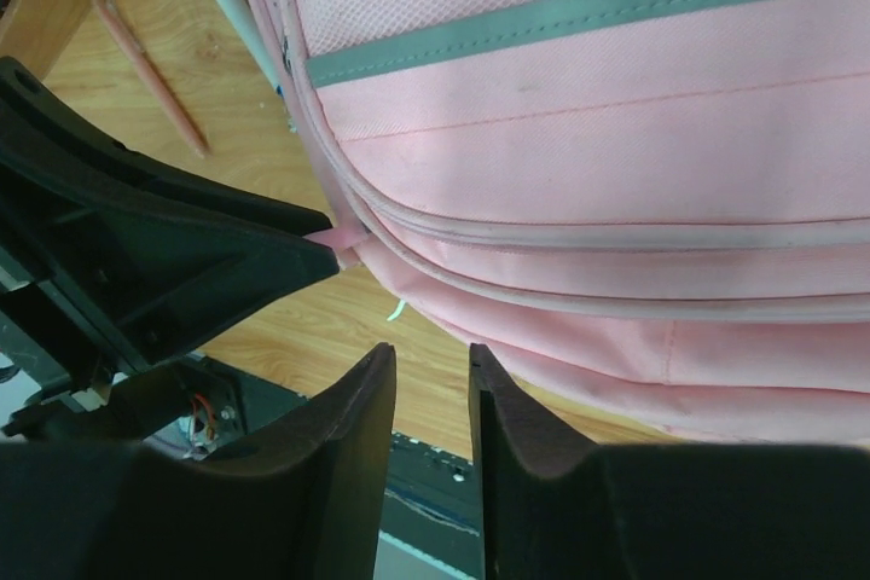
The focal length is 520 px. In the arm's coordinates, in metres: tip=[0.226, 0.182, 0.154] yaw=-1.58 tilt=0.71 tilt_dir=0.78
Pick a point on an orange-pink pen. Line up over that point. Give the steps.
Orange-pink pen: pixel (120, 33)
Going straight down, the gripper lands at: (505, 298)
Error right in the picture ≈ -0.361 m
Error up in the picture ≈ 0.104 m
Picture right, in the arm's axes = (cos(yaw), sin(yaw)) = (cos(-1.58), sin(-1.58)) = (-0.009, -1.000)
Picture up, in the arm's axes = (-sin(yaw), cos(yaw)) = (1.000, -0.009)
Move = error right × picture right + error up × picture up = -0.361 × (-0.009, -1.000) + 0.104 × (1.000, -0.009) = (0.107, 0.360) m
New position = tip + move = (0.226, 0.182) + (0.107, 0.360) = (0.333, 0.542) m
Distance to move = √(0.107² + 0.360²) = 0.376 m
Lined up already (within 0.02 m)? 0.376 ≥ 0.02, so no
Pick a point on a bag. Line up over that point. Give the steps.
Bag: pixel (647, 181)
Going straight down, the gripper lands at: (505, 298)
Error right in the picture ≈ 0.047 m
Error up in the picture ≈ 0.050 m
Picture right, in the arm's axes = (cos(yaw), sin(yaw)) = (cos(-1.58), sin(-1.58)) = (-0.009, -1.000)
Picture up, in the arm's axes = (-sin(yaw), cos(yaw)) = (1.000, -0.009)
Move = error right × picture right + error up × picture up = 0.047 × (-0.009, -1.000) + 0.050 × (1.000, -0.009) = (0.050, -0.047) m
New position = tip + move = (0.226, 0.182) + (0.050, -0.047) = (0.276, 0.135) m
Distance to move = √(0.050² + (-0.047)²) = 0.069 m
Lined up already (within 0.02 m)? 0.069 ≥ 0.02, so no
